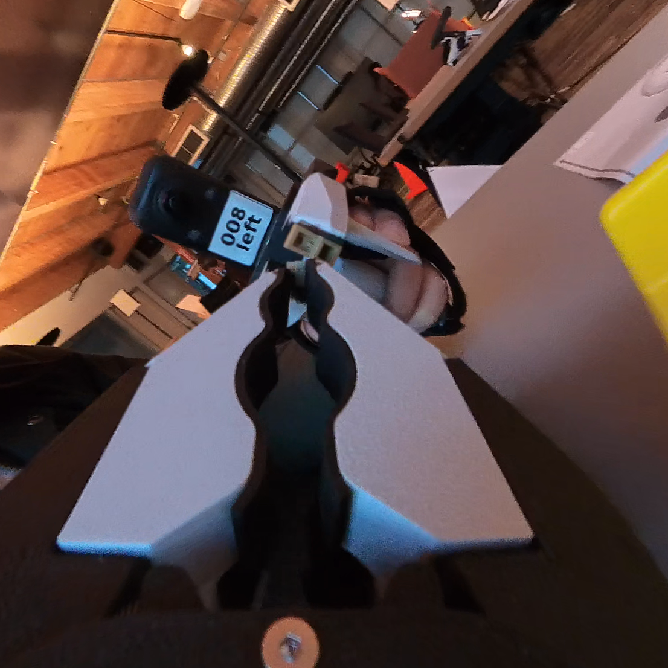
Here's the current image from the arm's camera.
Input: Which is further off, pixel (x=581, y=301) or pixel (x=354, y=650)?
Output: pixel (x=581, y=301)
Input: Which is further off, pixel (x=667, y=161) or pixel (x=11, y=231)?
Output: pixel (x=11, y=231)
Input: Which is further off, pixel (x=312, y=391) or pixel (x=576, y=307)?
Output: pixel (x=312, y=391)
Input: Say the depth of pixel (x=564, y=333). Report lengths in centimeters. Leave out the unit.
Output: 30
Input: Distance between pixel (x=581, y=301) and pixel (x=354, y=650) please
Report lengths in centimeters. Leave out the unit.
Output: 30
Input: Estimate the real-world distance between pixel (x=312, y=391) and pixel (x=11, y=231). Report lengths in centimeters. Leave out the unit.
Output: 440
